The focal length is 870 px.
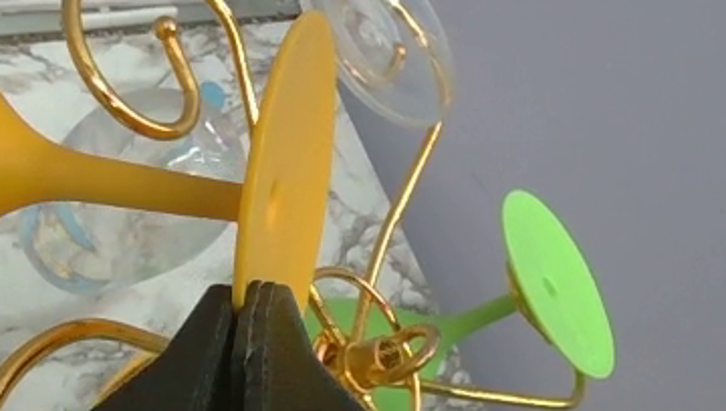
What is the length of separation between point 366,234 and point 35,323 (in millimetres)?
374

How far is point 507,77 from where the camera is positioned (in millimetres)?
845

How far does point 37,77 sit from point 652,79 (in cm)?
51.2

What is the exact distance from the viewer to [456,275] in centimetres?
92.2

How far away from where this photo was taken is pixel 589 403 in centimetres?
87.8

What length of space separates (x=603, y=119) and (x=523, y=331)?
0.752 ft

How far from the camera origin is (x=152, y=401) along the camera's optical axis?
3.53 inches

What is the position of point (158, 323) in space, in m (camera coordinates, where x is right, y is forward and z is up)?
(-0.144, 0.601, -0.082)

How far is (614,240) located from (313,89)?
708 mm

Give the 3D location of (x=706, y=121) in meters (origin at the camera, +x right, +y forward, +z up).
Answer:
(0.288, 0.762, 0.071)

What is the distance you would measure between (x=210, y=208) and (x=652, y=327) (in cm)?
74.1

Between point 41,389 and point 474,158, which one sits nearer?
point 41,389

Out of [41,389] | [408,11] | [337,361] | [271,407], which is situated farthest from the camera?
[41,389]

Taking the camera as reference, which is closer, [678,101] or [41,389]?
[41,389]

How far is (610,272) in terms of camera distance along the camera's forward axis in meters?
0.838

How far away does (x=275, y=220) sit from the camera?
0.491 feet

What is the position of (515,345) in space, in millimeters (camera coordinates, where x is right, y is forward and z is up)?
(152, 902, -141)

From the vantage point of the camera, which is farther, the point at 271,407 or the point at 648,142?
the point at 648,142

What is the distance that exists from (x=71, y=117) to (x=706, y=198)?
53.3cm

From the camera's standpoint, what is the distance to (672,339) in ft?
2.691

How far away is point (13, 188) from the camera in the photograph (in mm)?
139

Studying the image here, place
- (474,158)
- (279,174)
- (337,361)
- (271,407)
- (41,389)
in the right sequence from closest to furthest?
(271,407) < (279,174) < (337,361) < (41,389) < (474,158)

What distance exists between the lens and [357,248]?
814mm
